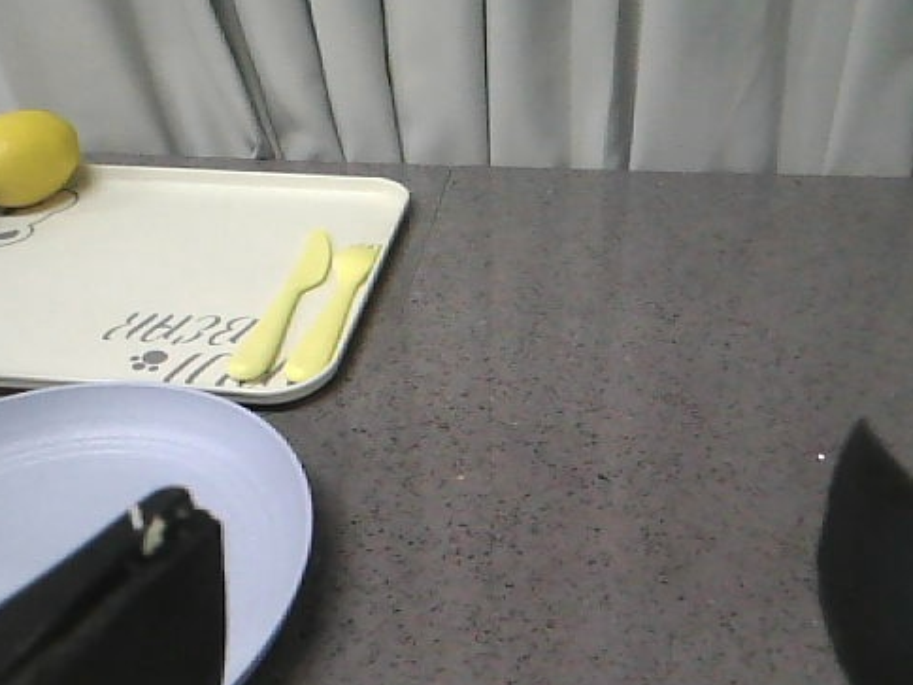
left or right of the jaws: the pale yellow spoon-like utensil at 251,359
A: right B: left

B

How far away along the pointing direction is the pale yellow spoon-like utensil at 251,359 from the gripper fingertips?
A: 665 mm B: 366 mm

B

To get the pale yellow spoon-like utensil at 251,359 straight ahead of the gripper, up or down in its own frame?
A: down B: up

A

